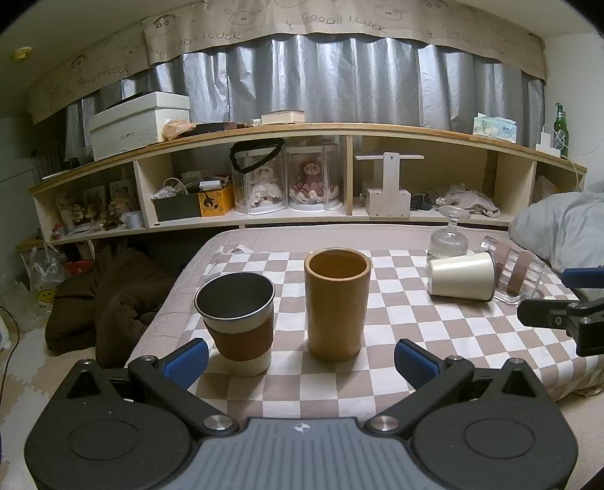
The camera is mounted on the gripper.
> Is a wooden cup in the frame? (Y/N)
Y.
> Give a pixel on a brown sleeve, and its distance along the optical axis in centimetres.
(244, 345), 28.0 cm
